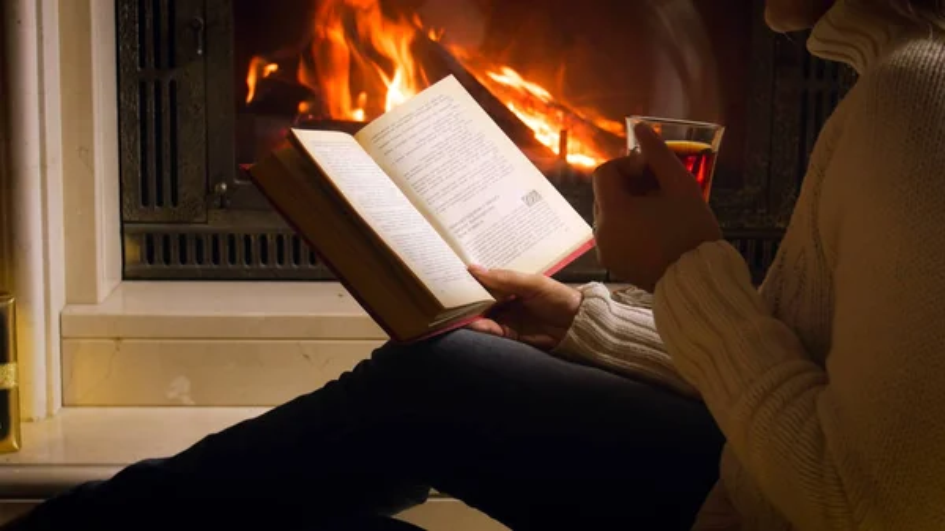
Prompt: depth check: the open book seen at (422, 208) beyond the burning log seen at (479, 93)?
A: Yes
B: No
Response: B

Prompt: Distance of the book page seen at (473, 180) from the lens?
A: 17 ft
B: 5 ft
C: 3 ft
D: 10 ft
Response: B

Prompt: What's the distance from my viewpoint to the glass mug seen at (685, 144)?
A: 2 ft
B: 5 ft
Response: B

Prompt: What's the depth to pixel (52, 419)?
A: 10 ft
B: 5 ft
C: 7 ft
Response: C

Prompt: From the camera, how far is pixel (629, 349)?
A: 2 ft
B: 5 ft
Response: B

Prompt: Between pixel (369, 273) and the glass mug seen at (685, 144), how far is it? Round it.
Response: 1 ft

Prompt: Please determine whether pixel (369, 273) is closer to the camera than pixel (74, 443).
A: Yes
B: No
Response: A

